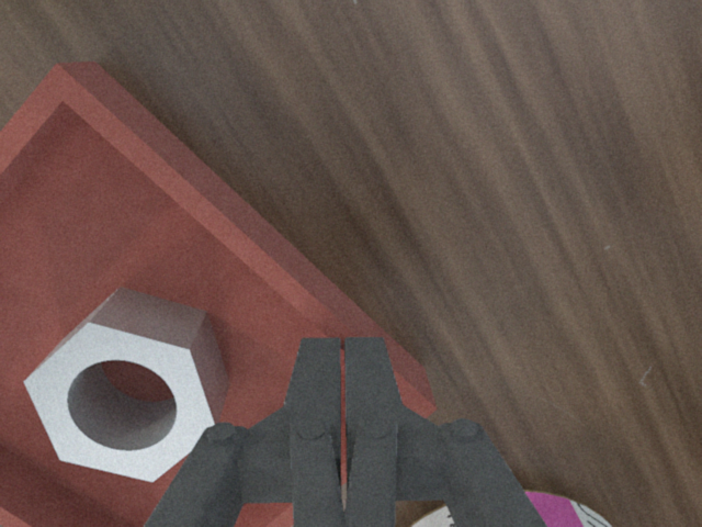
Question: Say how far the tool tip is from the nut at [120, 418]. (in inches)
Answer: I'd put it at 2.4 in.

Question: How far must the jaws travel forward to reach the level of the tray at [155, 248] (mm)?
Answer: About 19 mm.

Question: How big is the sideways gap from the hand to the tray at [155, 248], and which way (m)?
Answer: 0.046 m left, roughly.

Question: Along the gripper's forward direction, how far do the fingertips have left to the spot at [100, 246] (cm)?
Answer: 1.9 cm.

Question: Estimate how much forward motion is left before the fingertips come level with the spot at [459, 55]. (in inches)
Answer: Roughly 1.0 in ahead of the tips.

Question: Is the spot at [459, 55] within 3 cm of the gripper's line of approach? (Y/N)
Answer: N

